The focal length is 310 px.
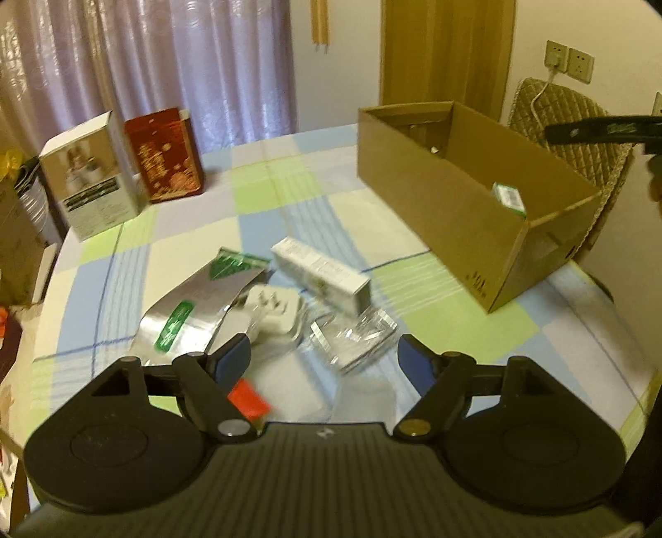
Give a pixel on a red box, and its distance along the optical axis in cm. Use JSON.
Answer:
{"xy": [164, 155], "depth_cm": 43.9}

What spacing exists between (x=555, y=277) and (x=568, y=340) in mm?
106

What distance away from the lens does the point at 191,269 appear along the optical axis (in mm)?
383

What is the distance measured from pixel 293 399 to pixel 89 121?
0.535 m

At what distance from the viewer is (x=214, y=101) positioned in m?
1.266

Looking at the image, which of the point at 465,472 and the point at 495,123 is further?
the point at 495,123

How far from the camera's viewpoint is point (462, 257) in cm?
33.5

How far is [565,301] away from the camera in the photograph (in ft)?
1.046

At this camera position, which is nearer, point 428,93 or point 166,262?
point 166,262

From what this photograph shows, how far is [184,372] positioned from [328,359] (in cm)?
21.7

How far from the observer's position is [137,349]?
0.260 metres

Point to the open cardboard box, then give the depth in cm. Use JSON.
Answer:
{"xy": [435, 195], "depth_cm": 34.4}

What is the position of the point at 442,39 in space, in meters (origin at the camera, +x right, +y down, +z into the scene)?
(0.314, -0.598, 0.619)

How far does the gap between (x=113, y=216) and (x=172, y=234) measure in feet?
0.462

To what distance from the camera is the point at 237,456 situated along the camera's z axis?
5.1 cm

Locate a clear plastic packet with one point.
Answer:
(354, 337)

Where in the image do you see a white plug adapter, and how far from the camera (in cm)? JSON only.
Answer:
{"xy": [271, 308], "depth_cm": 30.0}

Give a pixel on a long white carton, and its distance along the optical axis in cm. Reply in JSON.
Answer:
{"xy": [321, 275], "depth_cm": 30.6}

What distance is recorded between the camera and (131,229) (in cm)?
44.9

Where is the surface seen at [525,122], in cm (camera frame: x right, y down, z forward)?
(60.4, -42.6, 71.6)

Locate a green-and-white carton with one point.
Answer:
(510, 200)

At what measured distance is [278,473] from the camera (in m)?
0.047

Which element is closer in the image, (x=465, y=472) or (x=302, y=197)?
(x=465, y=472)
